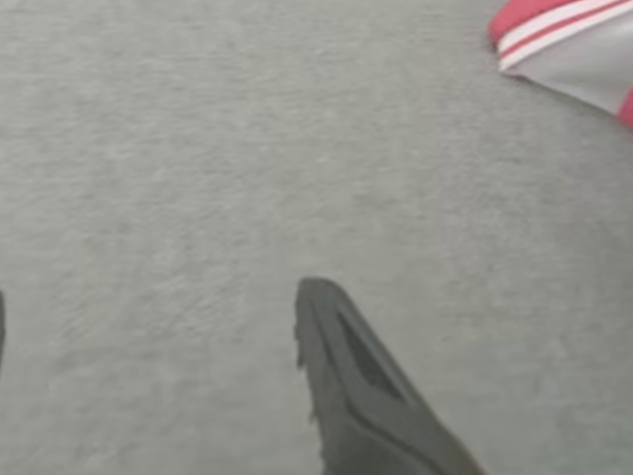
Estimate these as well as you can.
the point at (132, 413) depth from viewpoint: 13.8 cm.
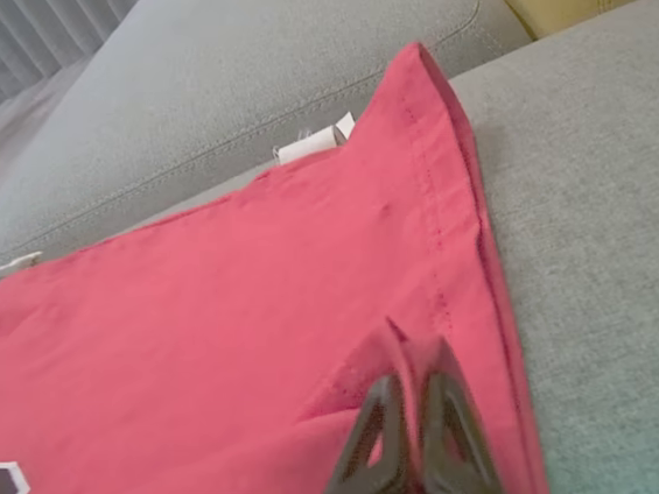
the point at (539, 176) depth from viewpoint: 17.7 cm.
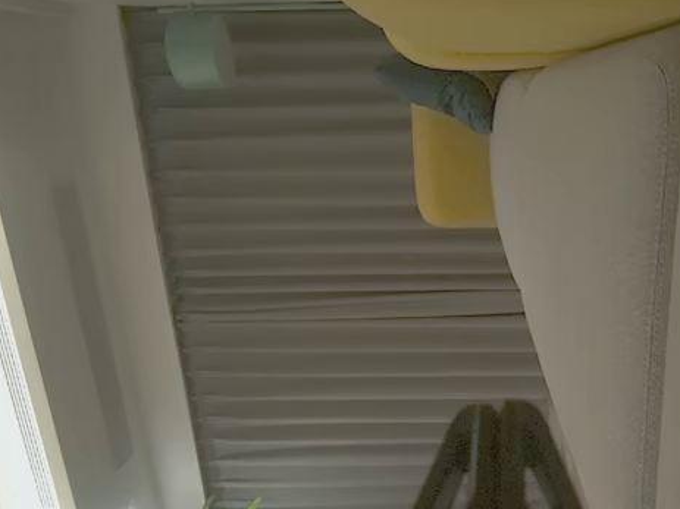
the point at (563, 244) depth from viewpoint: 85.1 cm.
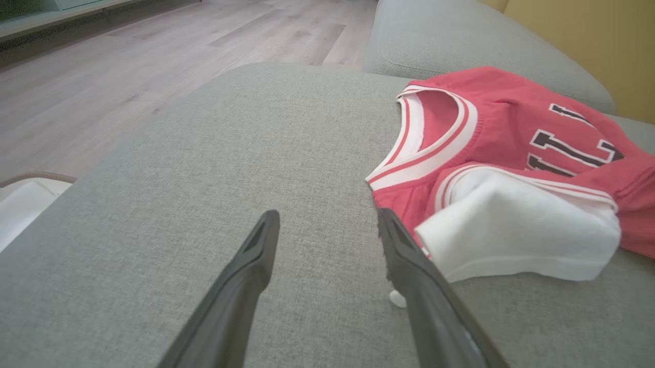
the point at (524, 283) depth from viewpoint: 14.7 cm.
